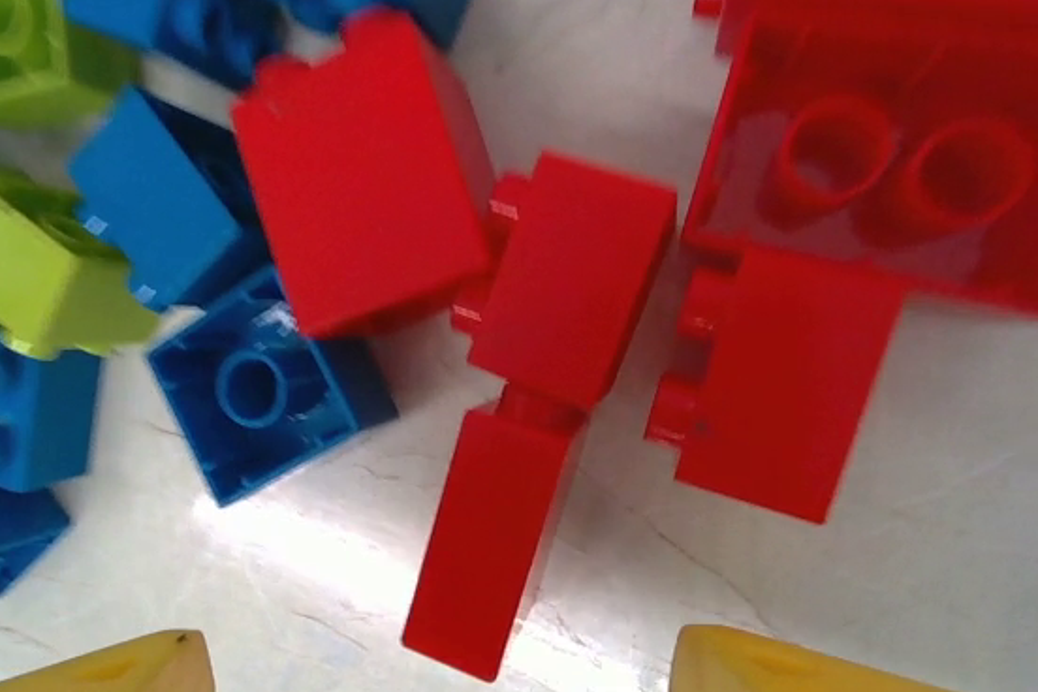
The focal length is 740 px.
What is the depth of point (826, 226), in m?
0.115
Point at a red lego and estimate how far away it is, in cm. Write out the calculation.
Pixel: (514, 461)
Edges: (449, 664), (535, 396)
Span in pixels = √((535 - 449)² + (664 - 396)²) = 281 px
Actual span ≈ 4.2 cm
Distance = focal length · actual span / span in pixels = 740 · 4.2 / 281 = 11.1 cm
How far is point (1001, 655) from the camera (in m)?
0.114
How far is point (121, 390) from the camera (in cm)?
16.2
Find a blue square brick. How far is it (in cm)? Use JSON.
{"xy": [4, 414], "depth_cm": 14.9}
